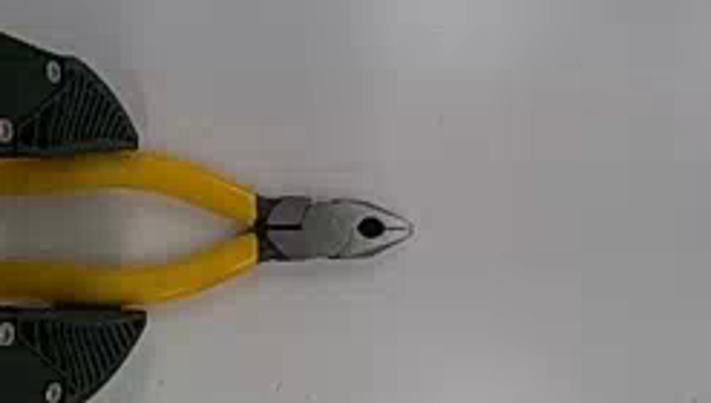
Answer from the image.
[request] Of the spot at pixel (651, 128) and the pliers at (303, 228), is the latter farther from the camera? Answer in JSON.
[reply] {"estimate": false}
[request] Please report the distance between the lens and the spot at pixel (637, 99). Give it in inches. Answer in JSON.
[reply] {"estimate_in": 12.2}
[request] If I drew a straight line from the spot at pixel (182, 12) to the pliers at (303, 228), how long would it be? Give it in inches. Answer in JSON.
[reply] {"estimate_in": 3.4}
